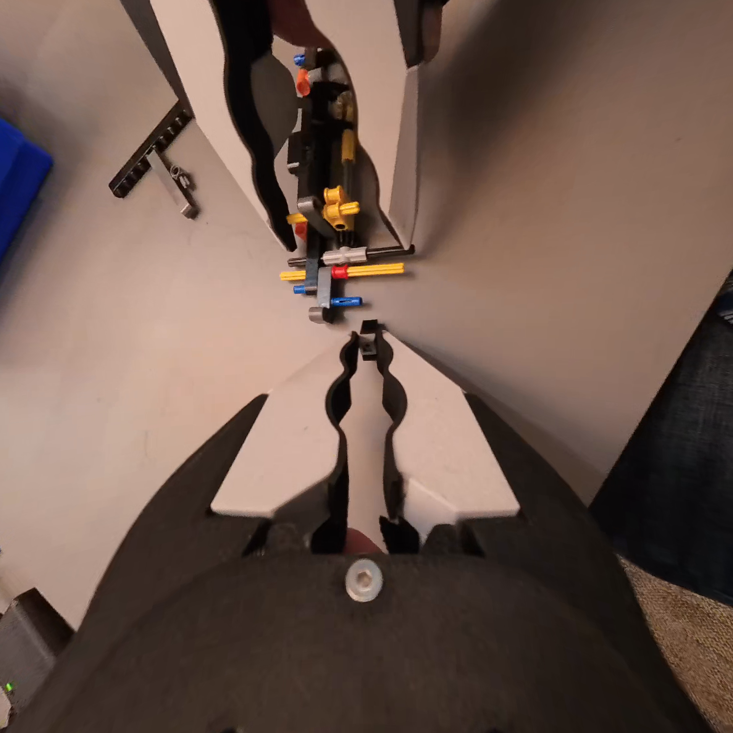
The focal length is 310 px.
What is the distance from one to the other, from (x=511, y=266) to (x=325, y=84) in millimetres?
136

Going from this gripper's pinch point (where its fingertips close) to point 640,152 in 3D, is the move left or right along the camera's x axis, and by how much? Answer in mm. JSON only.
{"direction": "right", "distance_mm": 122}

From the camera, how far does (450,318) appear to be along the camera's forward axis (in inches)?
6.13

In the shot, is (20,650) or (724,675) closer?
(20,650)

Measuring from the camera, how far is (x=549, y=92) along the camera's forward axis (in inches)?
5.80

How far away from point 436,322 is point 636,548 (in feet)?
0.559

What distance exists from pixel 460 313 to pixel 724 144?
0.124m

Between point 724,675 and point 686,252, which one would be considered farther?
point 724,675

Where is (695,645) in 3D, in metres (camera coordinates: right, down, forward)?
(0.715, 0.607, 0.669)

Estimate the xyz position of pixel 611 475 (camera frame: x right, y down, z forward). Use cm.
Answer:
(13.5, 6.0, 16.9)

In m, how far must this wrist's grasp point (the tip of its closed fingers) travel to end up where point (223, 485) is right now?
0.099

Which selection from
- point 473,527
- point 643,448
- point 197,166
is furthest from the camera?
point 197,166

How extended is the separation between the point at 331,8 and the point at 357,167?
85 millimetres

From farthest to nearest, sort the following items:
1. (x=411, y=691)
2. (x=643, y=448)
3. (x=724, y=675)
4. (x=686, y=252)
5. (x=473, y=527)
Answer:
(x=724, y=675)
(x=643, y=448)
(x=686, y=252)
(x=473, y=527)
(x=411, y=691)

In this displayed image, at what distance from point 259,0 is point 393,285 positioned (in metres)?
0.120

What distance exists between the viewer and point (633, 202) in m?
0.137

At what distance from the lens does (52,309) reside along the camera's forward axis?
0.232 m

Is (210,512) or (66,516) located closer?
(210,512)

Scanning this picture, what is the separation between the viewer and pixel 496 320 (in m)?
0.150

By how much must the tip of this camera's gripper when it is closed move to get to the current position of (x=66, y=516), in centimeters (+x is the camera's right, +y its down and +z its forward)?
(-21.4, 12.3, 6.8)

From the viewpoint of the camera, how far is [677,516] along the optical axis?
0.156m

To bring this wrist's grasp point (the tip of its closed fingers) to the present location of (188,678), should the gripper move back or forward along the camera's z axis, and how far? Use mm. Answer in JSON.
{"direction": "back", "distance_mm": 112}

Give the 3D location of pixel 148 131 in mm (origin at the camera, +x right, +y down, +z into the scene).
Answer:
(-152, -164, 214)

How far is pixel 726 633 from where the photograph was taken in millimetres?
656

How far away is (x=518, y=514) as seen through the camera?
63 mm

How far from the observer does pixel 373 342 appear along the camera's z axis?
0.147 m

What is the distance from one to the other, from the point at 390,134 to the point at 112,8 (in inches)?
11.69
